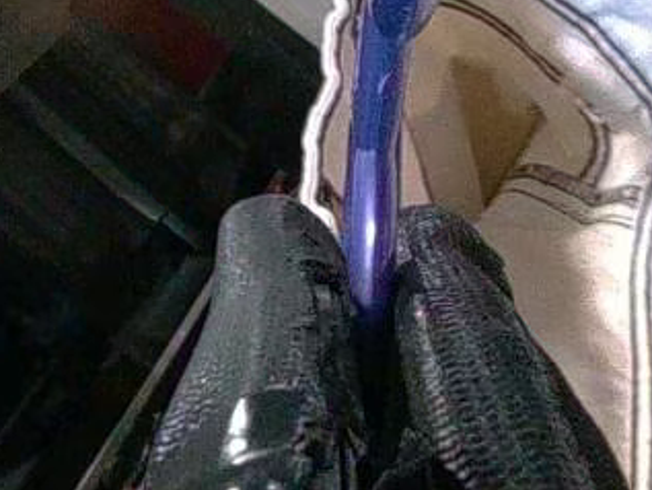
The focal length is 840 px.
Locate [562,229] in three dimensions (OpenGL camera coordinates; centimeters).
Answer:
(6.7, 0.5, -24.0)

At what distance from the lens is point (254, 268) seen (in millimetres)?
75

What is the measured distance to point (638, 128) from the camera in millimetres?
219

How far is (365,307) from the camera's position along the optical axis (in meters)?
0.081

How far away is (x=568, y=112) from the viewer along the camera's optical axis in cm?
22.5

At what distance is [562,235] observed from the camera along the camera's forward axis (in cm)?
24.0

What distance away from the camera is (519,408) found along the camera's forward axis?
6.4cm

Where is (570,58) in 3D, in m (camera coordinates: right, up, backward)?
(0.063, 0.048, -0.215)

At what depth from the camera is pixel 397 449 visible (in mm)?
67

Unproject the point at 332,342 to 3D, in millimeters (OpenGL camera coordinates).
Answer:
(0, -8, -67)

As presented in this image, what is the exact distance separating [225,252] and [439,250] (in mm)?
21

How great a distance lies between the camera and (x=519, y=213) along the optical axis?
0.246 meters

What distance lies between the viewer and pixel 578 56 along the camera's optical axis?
0.214m
